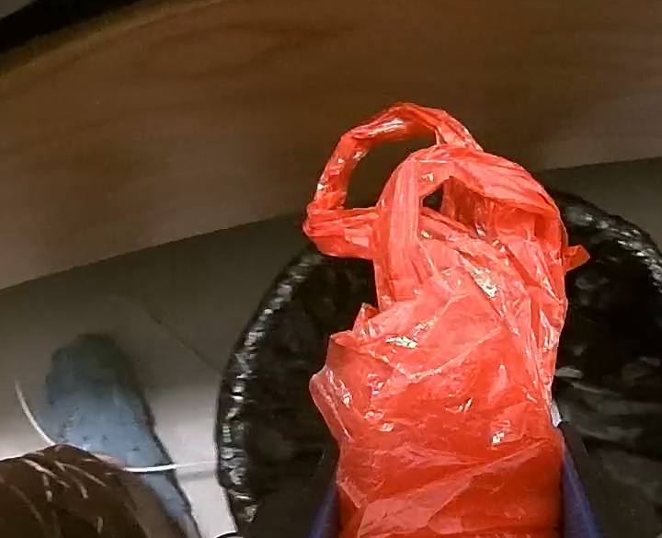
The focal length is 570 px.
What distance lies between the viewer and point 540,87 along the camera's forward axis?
0.756ft

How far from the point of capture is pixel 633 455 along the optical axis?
32.2cm

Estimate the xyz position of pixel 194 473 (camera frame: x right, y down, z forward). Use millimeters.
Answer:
(-141, 195, 523)

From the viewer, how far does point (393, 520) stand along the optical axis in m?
0.085

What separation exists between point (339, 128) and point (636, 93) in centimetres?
14.3

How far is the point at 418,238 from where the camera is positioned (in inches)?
4.73

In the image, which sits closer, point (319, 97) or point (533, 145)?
point (319, 97)

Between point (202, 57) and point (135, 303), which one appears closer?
point (202, 57)

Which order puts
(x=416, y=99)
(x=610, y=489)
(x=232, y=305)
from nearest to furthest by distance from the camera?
(x=610, y=489), (x=416, y=99), (x=232, y=305)

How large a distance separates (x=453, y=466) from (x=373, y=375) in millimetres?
21

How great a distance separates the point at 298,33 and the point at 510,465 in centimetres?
15.6

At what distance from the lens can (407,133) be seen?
0.152 meters

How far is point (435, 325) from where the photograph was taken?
109 mm

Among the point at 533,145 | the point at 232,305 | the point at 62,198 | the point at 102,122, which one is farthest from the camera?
the point at 232,305

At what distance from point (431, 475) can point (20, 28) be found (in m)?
0.187

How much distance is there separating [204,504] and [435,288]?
0.479 m

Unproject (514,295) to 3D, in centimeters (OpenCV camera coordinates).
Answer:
(3.9, 0.5, 11.6)

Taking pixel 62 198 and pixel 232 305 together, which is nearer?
pixel 62 198

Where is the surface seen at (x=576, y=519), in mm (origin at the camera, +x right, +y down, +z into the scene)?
(38, 41, 79)

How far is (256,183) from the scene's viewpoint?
28.1 centimetres

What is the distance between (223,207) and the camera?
29.9 centimetres

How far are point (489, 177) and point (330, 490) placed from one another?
3.16 inches

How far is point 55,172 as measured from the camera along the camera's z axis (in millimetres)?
234
